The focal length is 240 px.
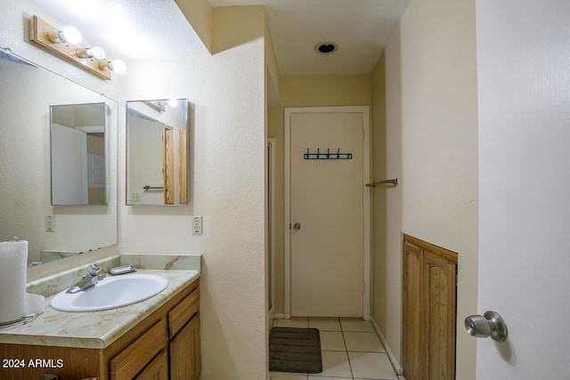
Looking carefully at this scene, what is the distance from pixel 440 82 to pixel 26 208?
207cm

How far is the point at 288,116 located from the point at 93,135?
66.5 inches

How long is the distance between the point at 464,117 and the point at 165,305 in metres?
1.66

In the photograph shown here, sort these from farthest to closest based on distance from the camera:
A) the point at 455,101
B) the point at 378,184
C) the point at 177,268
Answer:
the point at 378,184
the point at 177,268
the point at 455,101

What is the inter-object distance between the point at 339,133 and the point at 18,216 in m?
2.40

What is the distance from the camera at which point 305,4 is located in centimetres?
159

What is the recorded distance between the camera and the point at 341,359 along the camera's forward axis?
6.35ft

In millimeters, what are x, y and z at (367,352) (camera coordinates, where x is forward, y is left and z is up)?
(2016, -686, -1357)

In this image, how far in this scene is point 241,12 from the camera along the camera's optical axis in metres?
1.58

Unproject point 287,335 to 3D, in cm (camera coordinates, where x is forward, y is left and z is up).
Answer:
(224, -2, -135)

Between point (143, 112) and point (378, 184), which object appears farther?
point (378, 184)

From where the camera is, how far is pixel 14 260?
0.87m

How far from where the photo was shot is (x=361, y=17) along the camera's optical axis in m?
1.73

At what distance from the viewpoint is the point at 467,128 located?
1.04 m

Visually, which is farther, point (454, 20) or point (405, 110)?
point (405, 110)

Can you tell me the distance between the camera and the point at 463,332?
107cm

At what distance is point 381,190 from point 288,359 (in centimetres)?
161

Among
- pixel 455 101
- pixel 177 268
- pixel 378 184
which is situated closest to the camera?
pixel 455 101

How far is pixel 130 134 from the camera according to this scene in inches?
64.5

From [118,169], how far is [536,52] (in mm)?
2006

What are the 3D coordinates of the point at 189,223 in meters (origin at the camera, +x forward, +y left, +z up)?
(1.61, 0.64, -0.22)

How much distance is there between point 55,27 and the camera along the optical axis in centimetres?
124

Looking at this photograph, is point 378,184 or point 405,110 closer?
point 405,110
